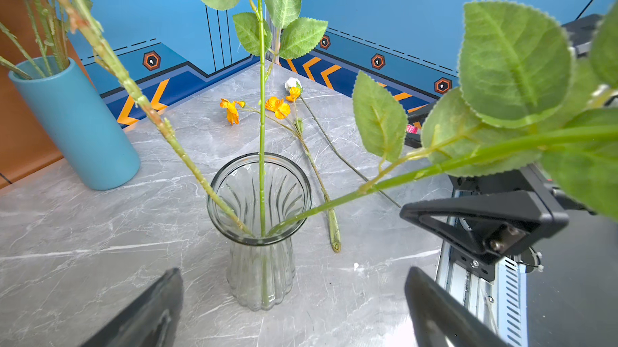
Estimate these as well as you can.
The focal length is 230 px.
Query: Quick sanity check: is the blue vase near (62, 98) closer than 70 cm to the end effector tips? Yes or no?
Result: Yes.
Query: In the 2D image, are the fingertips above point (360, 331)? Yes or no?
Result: Yes.
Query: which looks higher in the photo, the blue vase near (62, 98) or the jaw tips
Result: The blue vase near (62, 98).
